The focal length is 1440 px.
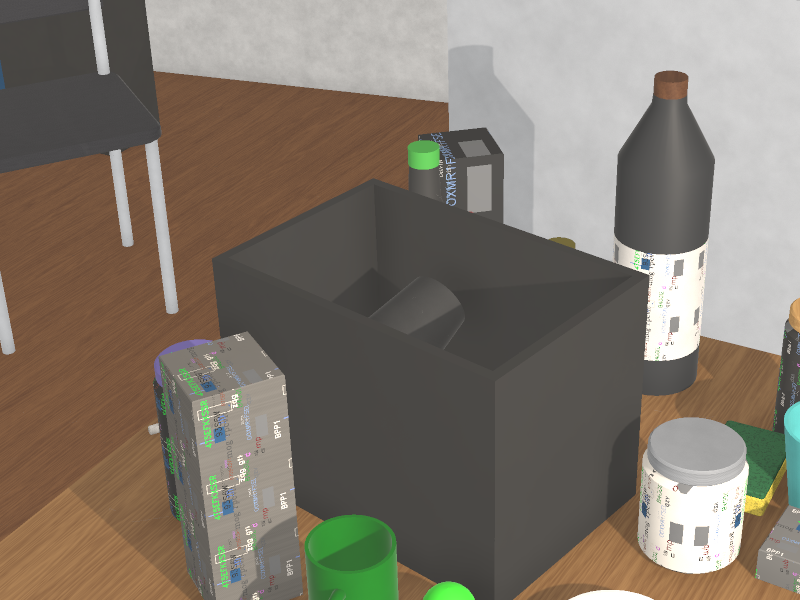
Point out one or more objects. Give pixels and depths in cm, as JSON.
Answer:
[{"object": "bottle", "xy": [667, 229], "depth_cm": 130.5}]

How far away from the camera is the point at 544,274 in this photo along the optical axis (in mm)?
1216

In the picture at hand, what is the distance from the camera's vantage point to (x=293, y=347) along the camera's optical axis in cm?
117.2

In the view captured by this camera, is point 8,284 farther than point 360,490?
Yes

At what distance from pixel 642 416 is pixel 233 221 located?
97.98 inches

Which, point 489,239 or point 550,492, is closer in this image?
point 550,492

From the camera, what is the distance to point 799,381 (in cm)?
126.6

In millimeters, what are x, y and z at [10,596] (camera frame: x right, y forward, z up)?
(-317, 1171, -241)

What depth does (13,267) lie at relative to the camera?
355.9cm

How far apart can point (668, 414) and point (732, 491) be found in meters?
0.243

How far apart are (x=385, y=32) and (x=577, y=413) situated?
336.1cm

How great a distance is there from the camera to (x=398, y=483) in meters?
1.149

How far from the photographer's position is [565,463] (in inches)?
45.04

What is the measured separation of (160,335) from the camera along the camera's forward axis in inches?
128.04

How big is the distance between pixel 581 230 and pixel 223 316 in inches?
26.96

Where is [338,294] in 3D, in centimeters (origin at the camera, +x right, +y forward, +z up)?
(-5.7, 132.7, 0.5)

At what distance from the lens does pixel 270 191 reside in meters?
3.894

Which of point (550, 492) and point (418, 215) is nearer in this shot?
point (550, 492)
